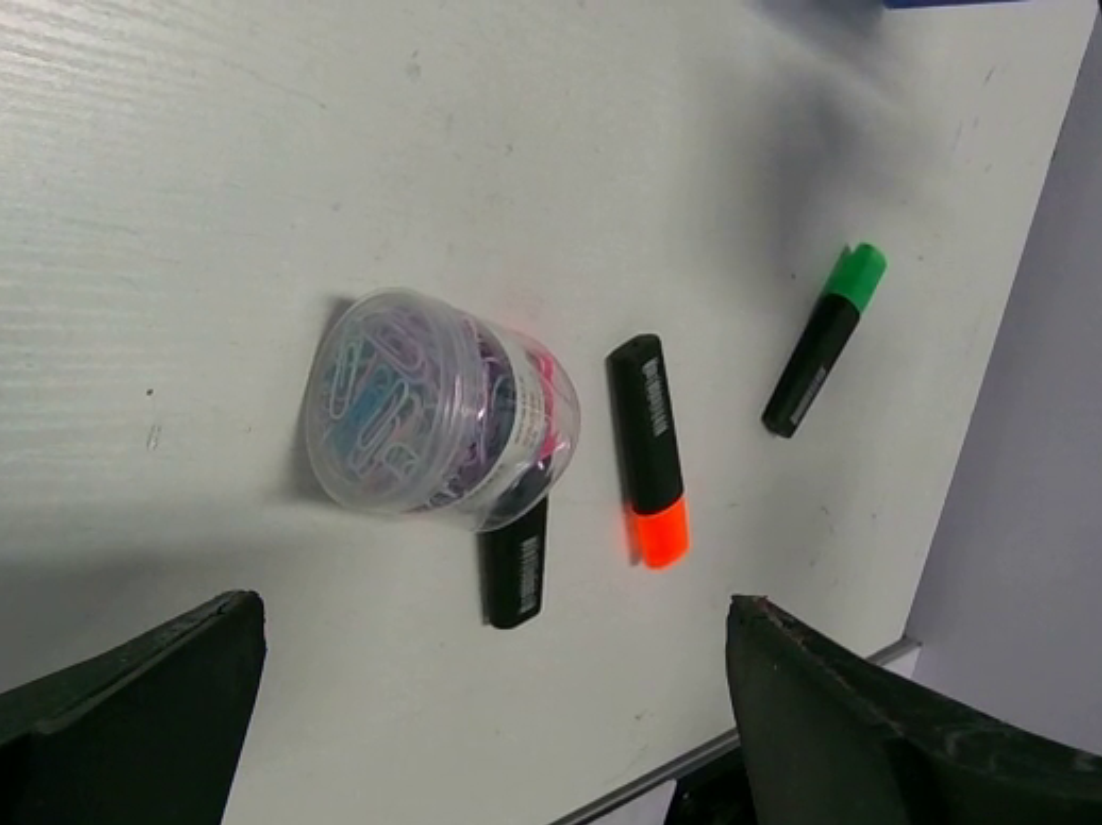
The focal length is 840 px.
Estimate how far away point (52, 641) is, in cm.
21.0
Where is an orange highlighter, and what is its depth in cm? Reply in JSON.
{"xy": [643, 409], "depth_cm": 33.2}
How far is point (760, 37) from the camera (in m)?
0.327
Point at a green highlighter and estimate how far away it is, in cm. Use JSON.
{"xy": [856, 277], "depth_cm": 42.2}
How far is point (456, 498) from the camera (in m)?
0.226
